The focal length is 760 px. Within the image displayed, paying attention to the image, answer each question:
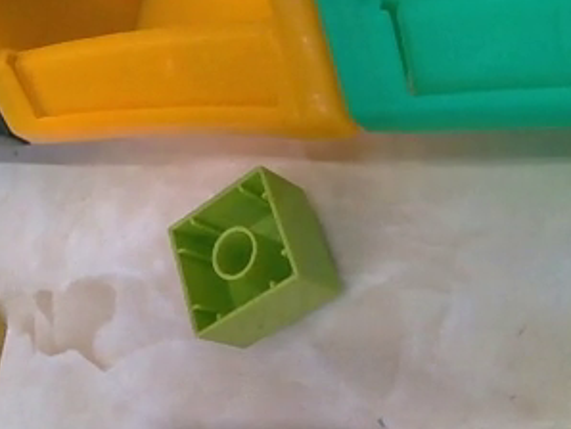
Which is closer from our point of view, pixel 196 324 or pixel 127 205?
pixel 196 324

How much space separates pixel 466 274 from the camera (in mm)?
171

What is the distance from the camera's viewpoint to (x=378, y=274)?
0.602 feet

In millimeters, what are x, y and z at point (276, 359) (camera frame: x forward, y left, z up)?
(193, 2, -37)

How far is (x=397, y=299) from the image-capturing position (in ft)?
0.59

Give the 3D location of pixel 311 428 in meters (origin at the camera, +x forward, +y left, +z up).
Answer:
(0.182, -0.006, -0.051)

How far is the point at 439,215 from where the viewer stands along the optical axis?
17.9 centimetres

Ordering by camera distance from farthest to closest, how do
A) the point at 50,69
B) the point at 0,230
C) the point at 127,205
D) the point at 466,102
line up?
the point at 0,230 → the point at 127,205 → the point at 50,69 → the point at 466,102

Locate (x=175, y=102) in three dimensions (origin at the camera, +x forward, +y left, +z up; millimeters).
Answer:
(188, 28, 28)

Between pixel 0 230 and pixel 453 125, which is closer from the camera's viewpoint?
pixel 453 125

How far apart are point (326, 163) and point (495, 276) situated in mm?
56

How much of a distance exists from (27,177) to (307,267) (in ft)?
0.48

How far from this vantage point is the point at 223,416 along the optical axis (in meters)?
0.20

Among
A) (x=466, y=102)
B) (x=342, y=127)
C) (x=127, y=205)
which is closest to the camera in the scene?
(x=466, y=102)

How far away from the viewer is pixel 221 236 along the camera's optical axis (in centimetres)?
18.4

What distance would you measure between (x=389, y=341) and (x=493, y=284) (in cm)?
2.8

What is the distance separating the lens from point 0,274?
0.27m

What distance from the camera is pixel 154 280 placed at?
0.23 meters

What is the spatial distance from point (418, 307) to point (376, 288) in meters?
0.01

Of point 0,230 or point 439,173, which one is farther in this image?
point 0,230

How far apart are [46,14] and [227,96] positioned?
0.277 ft

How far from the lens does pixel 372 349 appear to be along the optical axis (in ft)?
0.59

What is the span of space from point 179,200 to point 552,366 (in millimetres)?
120
